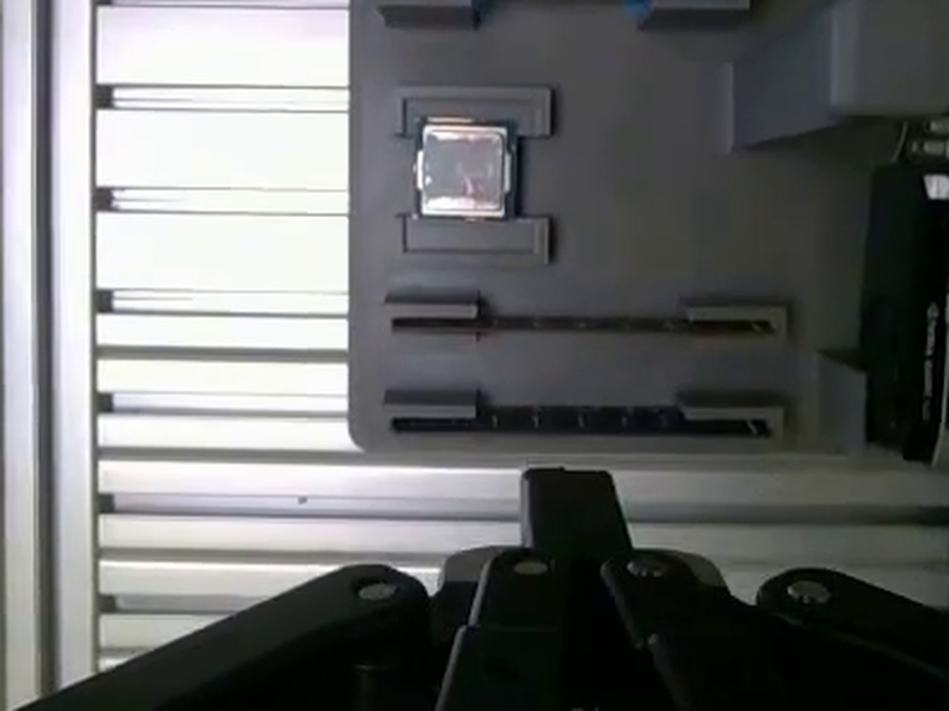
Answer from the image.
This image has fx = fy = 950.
Input: I need the width of the square processor chip. (Unit: meters)
Output: 0.035 metres
Input: Give the depth of the square processor chip relative to the camera. (Unit: meters)
Output: 0.343 metres
